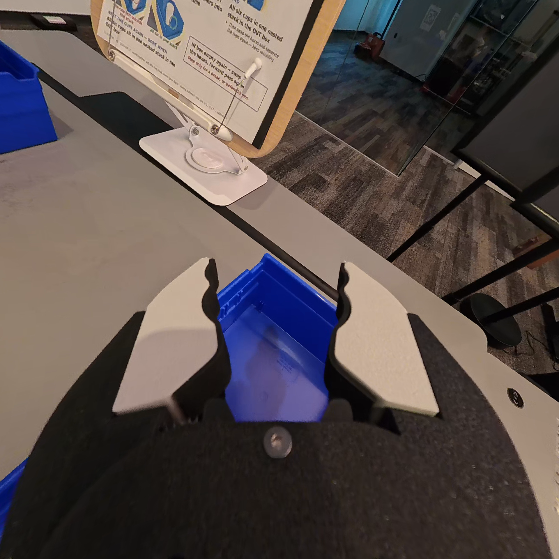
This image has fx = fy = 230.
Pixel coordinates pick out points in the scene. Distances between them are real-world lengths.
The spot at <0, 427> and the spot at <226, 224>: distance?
Roughly 13.7 in in a straight line.
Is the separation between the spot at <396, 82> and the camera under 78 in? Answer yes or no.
no
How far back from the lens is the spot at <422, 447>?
Somewhere near 2.0 in.
